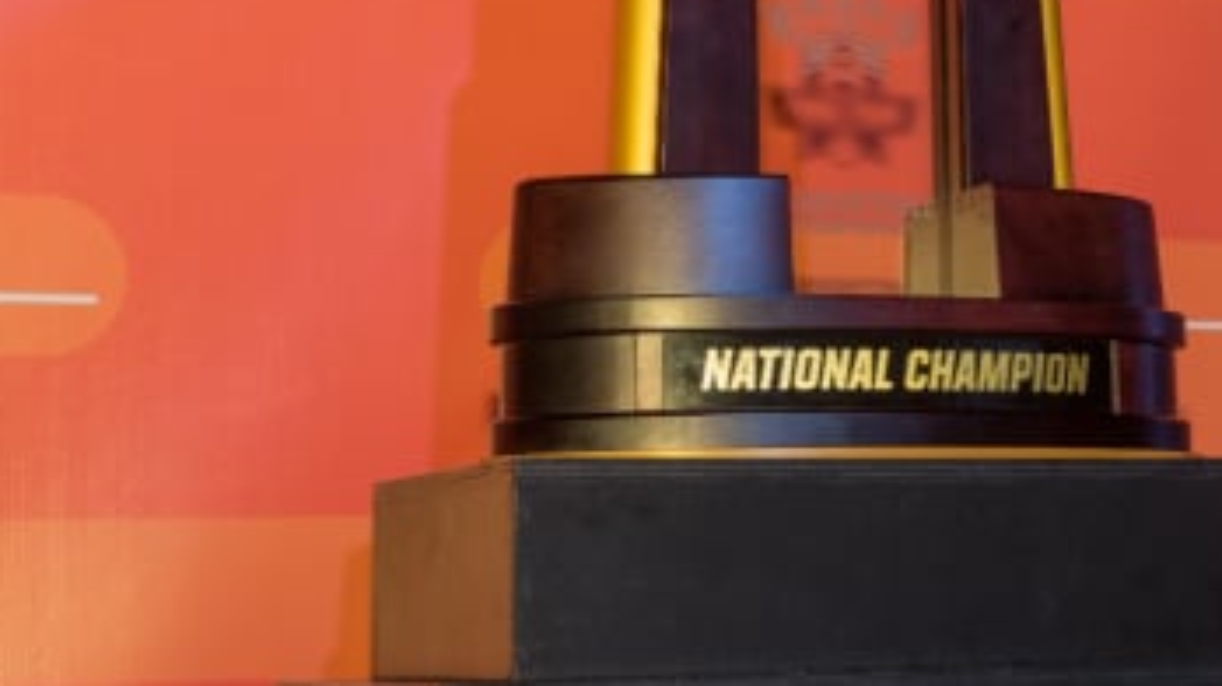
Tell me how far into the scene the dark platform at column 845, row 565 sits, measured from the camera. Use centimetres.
245.2 cm

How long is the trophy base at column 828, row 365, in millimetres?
382 mm

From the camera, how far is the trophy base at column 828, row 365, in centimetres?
251.3 cm

